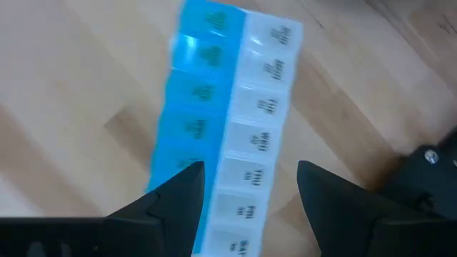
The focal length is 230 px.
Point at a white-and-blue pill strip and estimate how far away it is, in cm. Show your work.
Location: (235, 107)
Edges: (159, 120), (280, 144)
Span in pixels = sqrt((280 - 159)**2 + (144 - 120)**2) = 123 px
Physical span ~ 9.4 cm
Depth = focal length * physical span / span in pixels = 230 * 9.4 / 123 = 17.6 cm
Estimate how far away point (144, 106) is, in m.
0.207
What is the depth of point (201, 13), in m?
0.174
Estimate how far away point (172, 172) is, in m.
0.175
